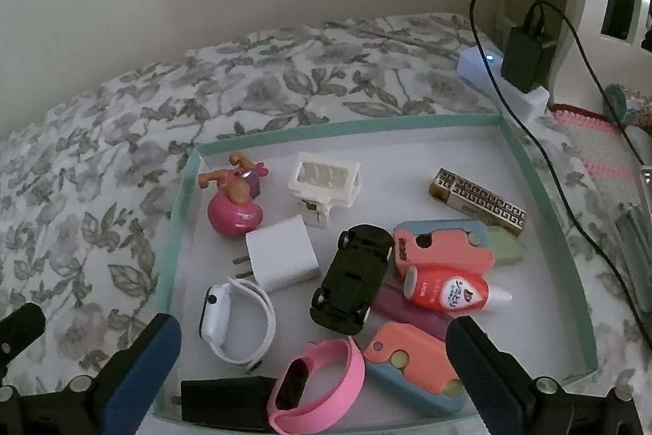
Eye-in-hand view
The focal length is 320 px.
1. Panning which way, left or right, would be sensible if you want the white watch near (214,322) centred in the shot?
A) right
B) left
B)
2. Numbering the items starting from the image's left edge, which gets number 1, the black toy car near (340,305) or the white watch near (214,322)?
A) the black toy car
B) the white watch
B)
